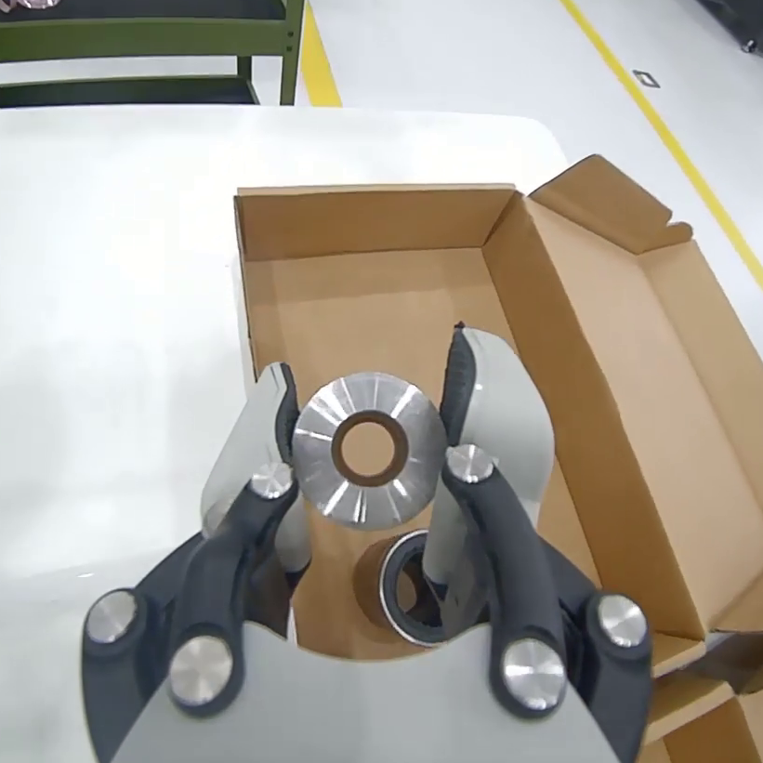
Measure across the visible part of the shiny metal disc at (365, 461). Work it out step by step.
Actual size ≈ 3.9 cm
Endpoints: (352, 527), (383, 374)
Size in pixels = √((383 - 352)² + (527 - 374)²) = 156 px
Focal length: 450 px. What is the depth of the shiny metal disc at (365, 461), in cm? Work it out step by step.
Depth = focal length × actual size / size in pixels = 450 × 3.9 / 156 = 11.2 cm
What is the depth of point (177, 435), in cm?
28.1
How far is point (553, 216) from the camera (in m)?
0.356
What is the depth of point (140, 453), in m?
0.272
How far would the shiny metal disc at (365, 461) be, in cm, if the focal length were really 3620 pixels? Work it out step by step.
Depth = focal length × actual size / size in pixels = 3620 × 3.9 / 156 = 90.5 cm
